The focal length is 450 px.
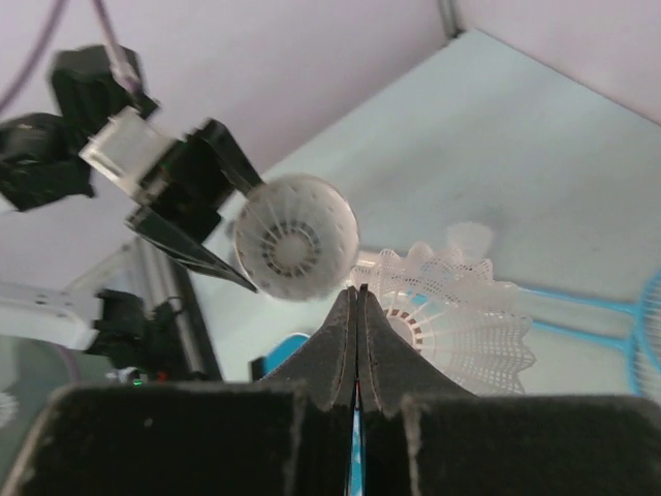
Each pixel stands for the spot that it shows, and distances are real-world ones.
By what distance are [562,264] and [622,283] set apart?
0.069m

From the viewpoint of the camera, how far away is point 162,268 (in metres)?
0.843

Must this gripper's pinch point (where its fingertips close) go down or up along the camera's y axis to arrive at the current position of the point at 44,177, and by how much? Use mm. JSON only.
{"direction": "up", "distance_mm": 79}

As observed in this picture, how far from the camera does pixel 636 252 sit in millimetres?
502

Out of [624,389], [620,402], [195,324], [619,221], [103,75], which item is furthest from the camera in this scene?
[195,324]

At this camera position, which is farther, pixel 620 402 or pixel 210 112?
pixel 210 112

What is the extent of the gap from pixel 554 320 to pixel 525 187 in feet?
0.671

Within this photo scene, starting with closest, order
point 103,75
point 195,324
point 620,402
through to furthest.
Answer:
point 620,402, point 103,75, point 195,324

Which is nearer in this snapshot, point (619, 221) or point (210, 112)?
point (619, 221)

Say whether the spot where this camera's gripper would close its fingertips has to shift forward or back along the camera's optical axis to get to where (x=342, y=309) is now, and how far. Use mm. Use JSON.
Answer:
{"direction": "back", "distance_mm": 27}

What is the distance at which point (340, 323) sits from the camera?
111 mm

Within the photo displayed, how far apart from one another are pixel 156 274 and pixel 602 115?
2.583 ft

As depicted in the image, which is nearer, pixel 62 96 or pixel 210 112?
pixel 62 96

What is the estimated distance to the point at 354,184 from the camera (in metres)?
0.752

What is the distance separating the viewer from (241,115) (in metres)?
0.847

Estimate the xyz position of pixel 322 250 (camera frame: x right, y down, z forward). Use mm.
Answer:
(-4, 1, 239)

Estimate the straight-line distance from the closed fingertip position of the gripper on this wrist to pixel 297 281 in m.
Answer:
0.090

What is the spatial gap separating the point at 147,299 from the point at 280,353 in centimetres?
33.4

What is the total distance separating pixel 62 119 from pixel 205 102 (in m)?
0.421

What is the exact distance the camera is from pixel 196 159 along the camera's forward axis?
38.5 centimetres

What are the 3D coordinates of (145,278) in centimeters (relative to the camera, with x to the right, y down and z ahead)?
(-34.0, 5.6, 84.6)

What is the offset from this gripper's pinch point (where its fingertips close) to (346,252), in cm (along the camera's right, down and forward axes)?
(0.0, -1.4, 8.6)

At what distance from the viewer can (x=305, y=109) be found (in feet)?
2.932

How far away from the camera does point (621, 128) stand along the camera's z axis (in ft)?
1.953

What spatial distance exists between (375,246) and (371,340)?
571 mm

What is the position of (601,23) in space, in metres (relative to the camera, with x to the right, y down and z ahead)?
(0.361, -0.299, 0.563)

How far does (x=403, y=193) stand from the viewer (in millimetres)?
700
